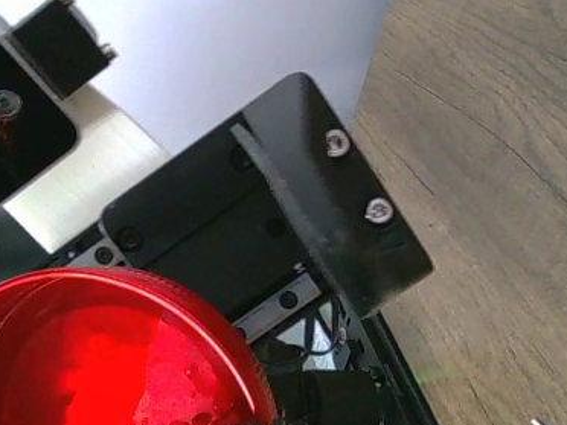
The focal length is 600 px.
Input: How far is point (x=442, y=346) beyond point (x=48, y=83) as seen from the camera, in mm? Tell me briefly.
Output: Point (x=442, y=346) is 253 mm farther back.
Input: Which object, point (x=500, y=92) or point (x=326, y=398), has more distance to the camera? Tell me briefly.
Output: Point (x=326, y=398), by depth.
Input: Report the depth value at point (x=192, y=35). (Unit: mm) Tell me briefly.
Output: It's roughly 598 mm from the lens.
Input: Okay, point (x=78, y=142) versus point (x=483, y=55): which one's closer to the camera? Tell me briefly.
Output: point (x=78, y=142)
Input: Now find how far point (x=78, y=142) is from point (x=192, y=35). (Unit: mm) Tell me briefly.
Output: Close to 461 mm.
